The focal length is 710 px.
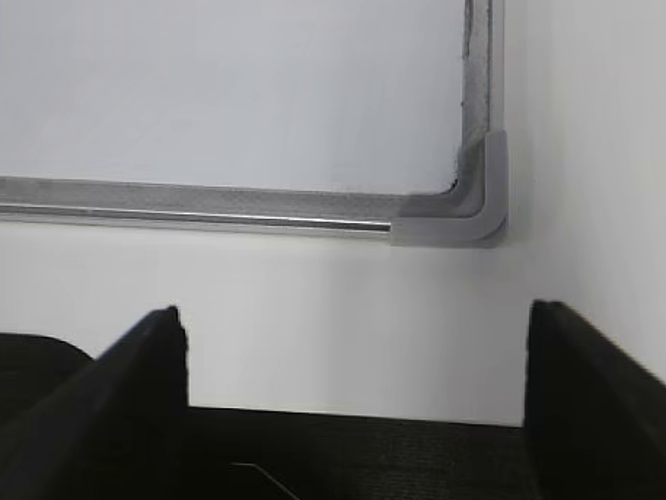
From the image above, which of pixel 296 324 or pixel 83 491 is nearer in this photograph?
pixel 83 491

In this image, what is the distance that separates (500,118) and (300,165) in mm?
89

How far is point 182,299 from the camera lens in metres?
0.302

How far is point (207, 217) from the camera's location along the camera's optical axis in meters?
0.301

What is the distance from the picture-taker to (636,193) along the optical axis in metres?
0.295

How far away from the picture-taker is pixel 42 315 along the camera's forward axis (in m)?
0.306

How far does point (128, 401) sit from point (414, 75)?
0.797 ft

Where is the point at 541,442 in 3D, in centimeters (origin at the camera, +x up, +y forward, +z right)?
(-2.9, 11.1, 3.2)

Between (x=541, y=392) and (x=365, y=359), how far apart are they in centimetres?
18.4

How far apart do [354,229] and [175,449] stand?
18.4 centimetres

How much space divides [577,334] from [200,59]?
0.844ft

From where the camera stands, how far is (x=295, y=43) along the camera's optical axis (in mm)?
318

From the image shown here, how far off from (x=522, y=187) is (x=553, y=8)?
8.5 cm

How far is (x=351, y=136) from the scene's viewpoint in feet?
1.009

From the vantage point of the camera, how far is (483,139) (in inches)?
11.65

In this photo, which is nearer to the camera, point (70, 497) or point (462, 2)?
point (70, 497)

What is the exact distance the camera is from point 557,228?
11.61 inches

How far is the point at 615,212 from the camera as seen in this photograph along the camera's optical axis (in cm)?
29.4

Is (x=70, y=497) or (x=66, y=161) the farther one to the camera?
(x=66, y=161)

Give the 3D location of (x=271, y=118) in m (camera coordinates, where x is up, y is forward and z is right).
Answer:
(0.058, 0.312, -0.027)

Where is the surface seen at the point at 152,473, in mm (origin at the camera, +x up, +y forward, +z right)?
(-32, 107, -26)
